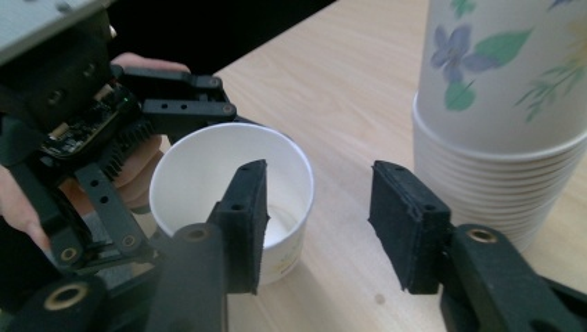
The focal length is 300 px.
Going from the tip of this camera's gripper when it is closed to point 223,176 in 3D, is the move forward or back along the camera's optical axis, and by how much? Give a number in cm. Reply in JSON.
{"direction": "forward", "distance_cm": 5.9}

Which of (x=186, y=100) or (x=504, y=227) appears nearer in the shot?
(x=504, y=227)

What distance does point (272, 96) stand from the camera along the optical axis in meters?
0.385

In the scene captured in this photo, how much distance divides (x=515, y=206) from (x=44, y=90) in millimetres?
209

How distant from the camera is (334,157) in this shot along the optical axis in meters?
0.284

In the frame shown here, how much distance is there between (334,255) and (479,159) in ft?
0.418

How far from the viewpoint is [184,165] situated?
15.4cm

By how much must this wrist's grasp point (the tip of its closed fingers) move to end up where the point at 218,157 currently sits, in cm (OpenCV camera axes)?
(-4.9, -1.1, 5.1)

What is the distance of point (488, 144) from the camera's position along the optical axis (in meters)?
0.117

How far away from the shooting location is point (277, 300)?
21.1 cm

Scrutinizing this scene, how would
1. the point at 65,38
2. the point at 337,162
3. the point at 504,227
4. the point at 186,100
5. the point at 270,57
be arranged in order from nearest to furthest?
the point at 65,38 → the point at 504,227 → the point at 186,100 → the point at 337,162 → the point at 270,57

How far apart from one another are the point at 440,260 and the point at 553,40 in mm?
73

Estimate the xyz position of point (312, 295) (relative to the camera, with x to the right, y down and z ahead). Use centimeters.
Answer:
(1.3, 8.9, 20.6)

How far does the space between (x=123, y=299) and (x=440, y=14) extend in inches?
4.96

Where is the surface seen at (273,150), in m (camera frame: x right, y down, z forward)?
(-0.010, -0.008, 0.159)

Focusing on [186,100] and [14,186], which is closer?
[14,186]

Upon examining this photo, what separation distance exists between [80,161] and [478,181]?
18.3 cm

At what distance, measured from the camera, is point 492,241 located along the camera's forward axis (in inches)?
2.66

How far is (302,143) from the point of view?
31.0 cm

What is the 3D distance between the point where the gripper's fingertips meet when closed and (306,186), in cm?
3.6

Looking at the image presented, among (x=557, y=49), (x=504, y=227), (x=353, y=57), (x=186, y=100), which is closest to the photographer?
(x=557, y=49)

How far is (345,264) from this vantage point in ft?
0.698

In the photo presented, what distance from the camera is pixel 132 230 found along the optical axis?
122mm

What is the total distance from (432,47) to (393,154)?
0.157m

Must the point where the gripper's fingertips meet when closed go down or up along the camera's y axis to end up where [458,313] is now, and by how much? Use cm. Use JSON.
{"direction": "down", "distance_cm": 2.6}

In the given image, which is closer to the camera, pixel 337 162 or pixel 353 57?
pixel 337 162

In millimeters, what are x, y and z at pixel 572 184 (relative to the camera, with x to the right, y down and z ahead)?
(188, 13, 201)
